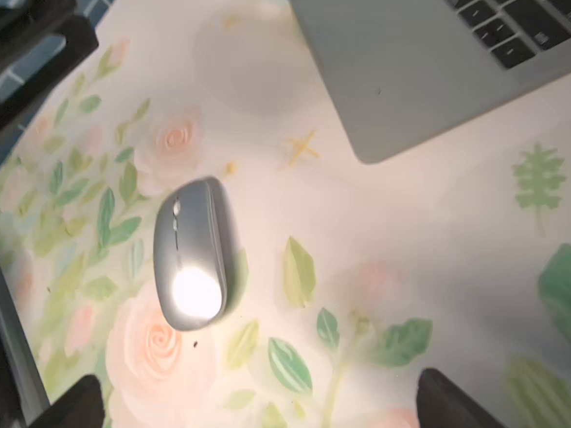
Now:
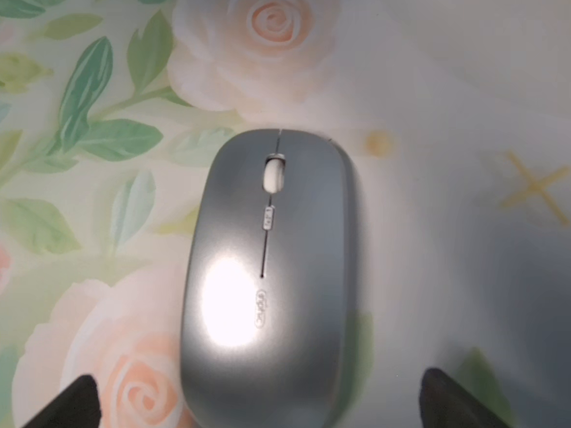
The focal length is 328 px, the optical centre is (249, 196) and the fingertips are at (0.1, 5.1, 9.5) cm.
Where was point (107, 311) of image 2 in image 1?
[136, 309]
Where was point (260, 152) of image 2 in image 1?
[172, 201]
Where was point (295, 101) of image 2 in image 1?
[193, 168]
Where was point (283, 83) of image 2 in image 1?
[186, 163]
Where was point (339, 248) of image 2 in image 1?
[209, 222]
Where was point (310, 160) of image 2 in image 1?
[192, 191]
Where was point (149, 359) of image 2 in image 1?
[158, 320]
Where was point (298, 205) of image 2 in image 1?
[190, 213]
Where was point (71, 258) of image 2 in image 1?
[116, 294]
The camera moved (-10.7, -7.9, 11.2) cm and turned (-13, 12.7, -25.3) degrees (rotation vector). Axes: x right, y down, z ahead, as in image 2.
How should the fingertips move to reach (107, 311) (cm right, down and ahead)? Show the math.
In image 1: (136, 309)
Lens distortion: small
With the camera's turn undone = (136, 309) rotated by (13, -12.7, 25.3) degrees = (28, 161)
Parallax in y = 161 - 311 = -150 px
Pixels from centre = 161 - 196 = -35 px
Depth = (focal length × move down - pixels from centre × move ahead) / parallax = (328 × (-7.9) - (-35) × 11.2) / (-150) = (-2591.2 - (-392)) / (-150) = -2199.2 / (-150) = 14.7 cm
Right of the camera ≈ -6.4 cm
Down from the camera ≈ 4.8 cm
Offset = (right, down, depth) - fingertips = (-6.4, 4.8, 14.7) - (0.1, 5.1, 9.5) = (-6.5, -0.3, 5.2) cm
Between the fingers? no
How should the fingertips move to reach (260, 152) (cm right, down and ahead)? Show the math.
In image 1: (172, 201)
Lens distortion: small
With the camera's turn undone = (172, 201) rotated by (13, -12.7, 25.3) degrees = (111, 70)
Parallax in x = 111 - 260 = -149 px
Pixels from centre = 111 - 249 = -138 px
Depth = (focal length × move right - pixels from centre × move ahead) / parallax = (328 × (-10.7) - (-138) × 11.2) / (-149) = (-3509.6 - (-1545.6)) / (-149) = -1964 / (-149) = 13.2 cm
Right of the camera ≈ 0.4 cm
Down from the camera ≈ -1.6 cm
Offset = (right, down, depth) - fingertips = (0.4, -1.6, 13.2) - (0.1, 5.1, 9.5) = (0.3, -6.7, 3.7) cm
Between the fingers? no
